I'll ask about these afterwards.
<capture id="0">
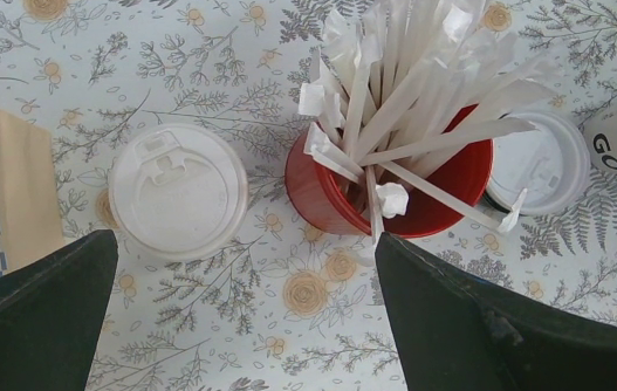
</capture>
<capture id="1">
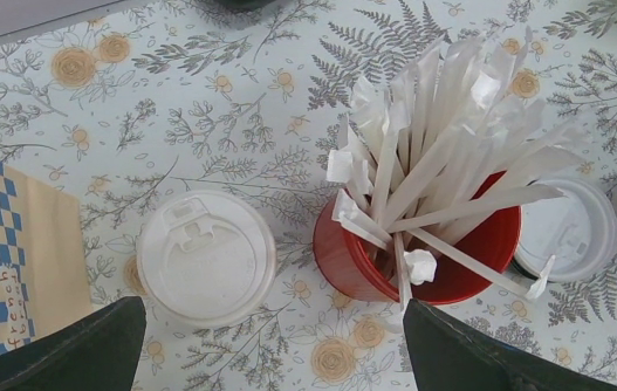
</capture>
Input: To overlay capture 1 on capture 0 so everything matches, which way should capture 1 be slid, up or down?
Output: up
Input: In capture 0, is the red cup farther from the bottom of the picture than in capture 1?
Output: yes
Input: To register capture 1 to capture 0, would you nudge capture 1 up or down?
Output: up
